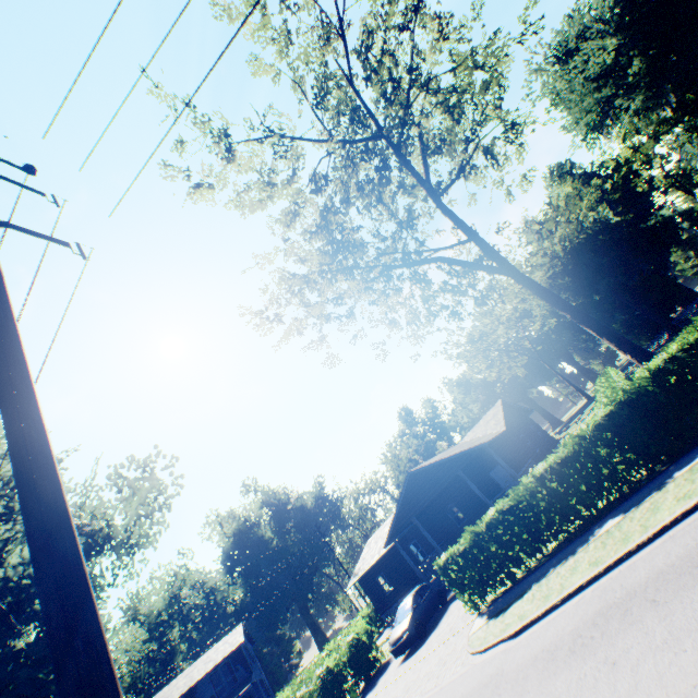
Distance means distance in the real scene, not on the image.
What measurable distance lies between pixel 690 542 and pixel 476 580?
851cm

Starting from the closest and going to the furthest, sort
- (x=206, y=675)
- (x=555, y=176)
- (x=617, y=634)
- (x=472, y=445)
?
1. (x=617, y=634)
2. (x=472, y=445)
3. (x=206, y=675)
4. (x=555, y=176)

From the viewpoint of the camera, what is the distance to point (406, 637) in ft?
56.3

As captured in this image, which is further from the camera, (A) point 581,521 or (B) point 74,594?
(A) point 581,521

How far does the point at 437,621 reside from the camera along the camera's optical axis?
710 inches

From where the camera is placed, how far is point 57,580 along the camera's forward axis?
181 cm

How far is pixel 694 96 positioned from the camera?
41.9 metres

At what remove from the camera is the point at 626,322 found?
44.5 meters

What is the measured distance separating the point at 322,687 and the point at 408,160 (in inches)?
1033

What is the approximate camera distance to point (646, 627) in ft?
18.8

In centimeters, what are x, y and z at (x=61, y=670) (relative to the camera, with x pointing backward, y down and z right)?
(-162, 149, -133)

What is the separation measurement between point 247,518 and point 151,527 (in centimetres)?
6241

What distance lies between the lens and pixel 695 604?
5.31 m

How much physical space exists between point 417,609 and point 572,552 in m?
11.4

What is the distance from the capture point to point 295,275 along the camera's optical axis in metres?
18.2

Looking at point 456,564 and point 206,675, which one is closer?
point 456,564

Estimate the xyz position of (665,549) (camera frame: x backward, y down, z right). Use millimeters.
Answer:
(-7148, 4099, 6489)

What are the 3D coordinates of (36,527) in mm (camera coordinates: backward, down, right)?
(-1970, 1006, -1764)

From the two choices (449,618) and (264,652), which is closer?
(449,618)

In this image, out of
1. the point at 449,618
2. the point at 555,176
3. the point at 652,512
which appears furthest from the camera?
the point at 555,176

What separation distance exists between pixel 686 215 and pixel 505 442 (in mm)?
84475

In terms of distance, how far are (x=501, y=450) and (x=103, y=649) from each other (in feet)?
91.2

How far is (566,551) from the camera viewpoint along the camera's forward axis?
11.2 metres
